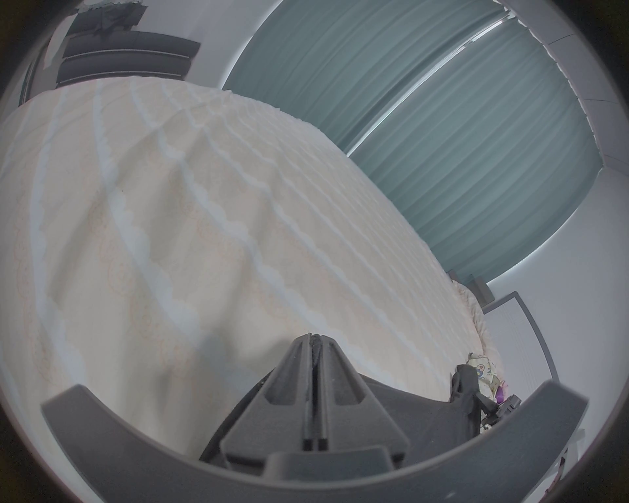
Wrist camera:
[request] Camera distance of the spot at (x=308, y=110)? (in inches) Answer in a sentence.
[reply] Measured from the camera, the spot at (x=308, y=110) is 45.2 inches away.
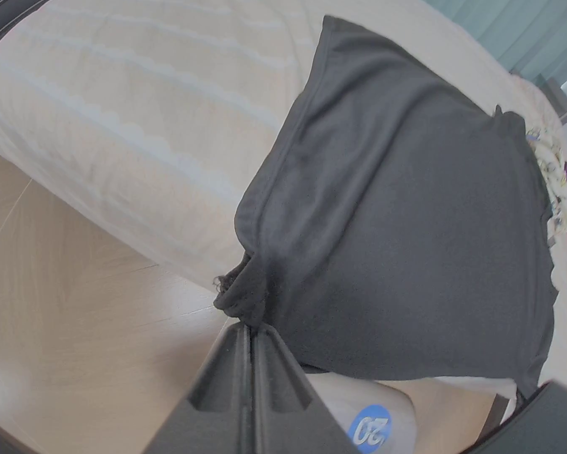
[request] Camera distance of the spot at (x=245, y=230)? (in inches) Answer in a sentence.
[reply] Measured from the camera, the spot at (x=245, y=230) is 5.9 inches away.
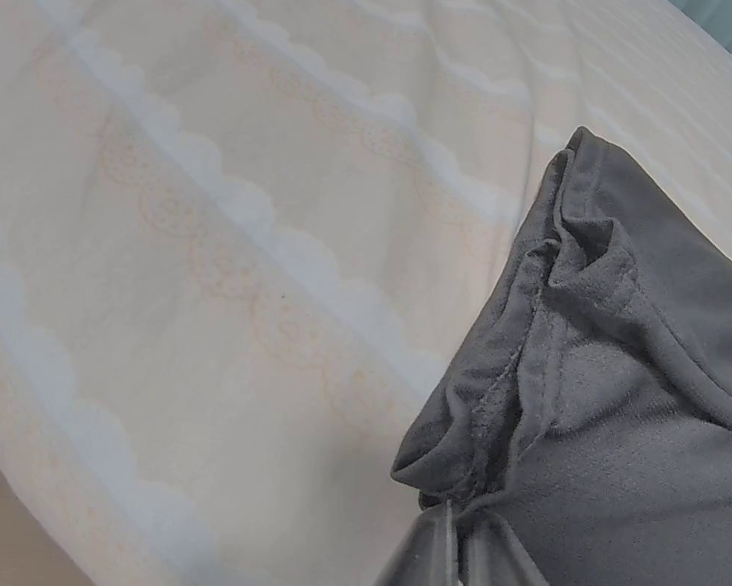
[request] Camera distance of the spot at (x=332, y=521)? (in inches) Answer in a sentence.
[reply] Measured from the camera, the spot at (x=332, y=521) is 3.6 inches away.
